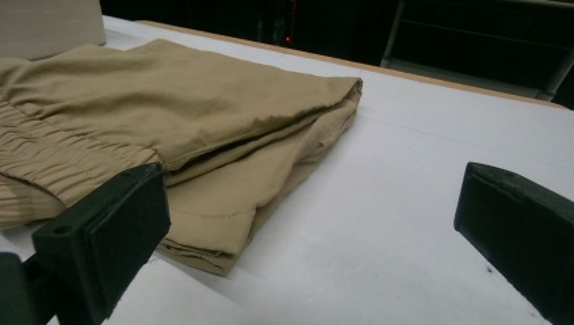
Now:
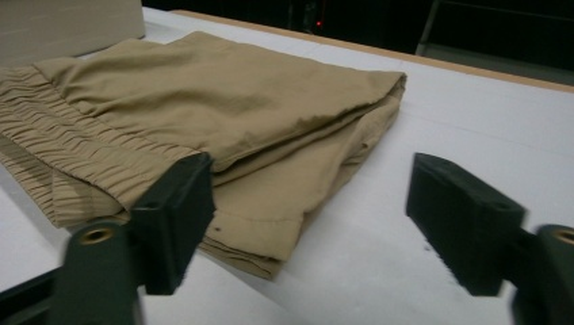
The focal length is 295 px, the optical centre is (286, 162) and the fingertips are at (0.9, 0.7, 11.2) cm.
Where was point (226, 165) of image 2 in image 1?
[180, 164]
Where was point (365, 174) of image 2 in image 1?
[322, 172]
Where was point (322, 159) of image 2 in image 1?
[278, 157]
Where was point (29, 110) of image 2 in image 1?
out of view
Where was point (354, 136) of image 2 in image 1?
[309, 134]
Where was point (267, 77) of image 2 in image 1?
[228, 83]
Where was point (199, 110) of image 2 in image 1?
[157, 113]
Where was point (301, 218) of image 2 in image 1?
[253, 211]
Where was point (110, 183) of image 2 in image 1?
[50, 180]
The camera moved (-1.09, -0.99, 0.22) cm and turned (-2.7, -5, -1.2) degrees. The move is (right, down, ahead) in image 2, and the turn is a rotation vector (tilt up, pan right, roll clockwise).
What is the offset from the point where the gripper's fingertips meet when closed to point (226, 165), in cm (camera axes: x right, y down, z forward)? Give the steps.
In image 1: (180, 164)
Lens distortion: small
Without the rotation = (180, 164) rotated by (2.7, 5, 1.2) degrees = (208, 148)
Disparity in x = 208 - 226 = -18 px
Pixels from centre = 208 - 286 = -78 px
Depth = (focal length * move right - pixels from centre * move ahead) / disparity = (295 * (-1.09) - (-78) * 0.22) / (-18) = (-321.55 - (-17.16)) / (-18) = -304.39 / (-18) = 16.9 cm
Right of the camera = (x - centre x) * depth / focal length = (226 - 286) * 16.9 / 295 = -3.4 cm
Down from the camera = (y - centre y) * depth / focal length = (165 - 162) * 16.9 / 295 = 0.2 cm
Offset = (right, down, depth) - fingertips = (-3.4, 0.2, 16.9) - (0.9, 0.7, 11.2) = (-4.3, -0.5, 5.7) cm
Would closing now pinch that exact spot? no
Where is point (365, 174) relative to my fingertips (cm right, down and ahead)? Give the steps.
In image 1: (322, 172)
Lens distortion: small
Without the rotation = (322, 172) rotated by (2.7, 5, 1.2) degrees = (348, 159)
Disparity in x = 348 - 365 = -17 px
Pixels from centre = 348 - 286 = 62 px
Depth = (focal length * move right - pixels from centre * move ahead) / disparity = (295 * (-1.09) - 62 * 0.22) / (-17) = (-321.55 - 13.64) / (-17) = -335.19 / (-17) = 19.7 cm
Right of the camera = (x - centre x) * depth / focal length = (365 - 286) * 19.7 / 295 = 5.3 cm
Down from the camera = (y - centre y) * depth / focal length = (174 - 162) * 19.7 / 295 = 0.8 cm
Offset = (right, down, depth) - fingertips = (5.3, 0.8, 19.7) - (0.9, 0.7, 11.2) = (4.4, 0.1, 8.5) cm
Would closing now pinch that exact spot? no
